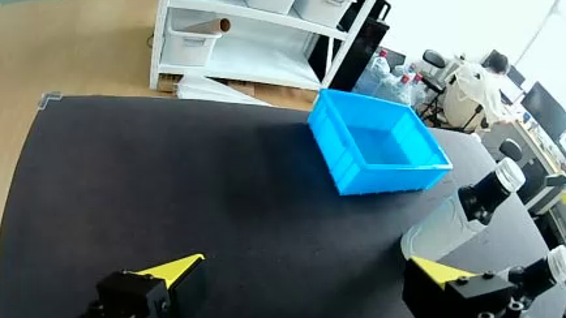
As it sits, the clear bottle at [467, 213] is 19.1 cm tall.
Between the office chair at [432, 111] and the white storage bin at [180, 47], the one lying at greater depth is the office chair.
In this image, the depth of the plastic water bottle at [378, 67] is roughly 194.5 cm.
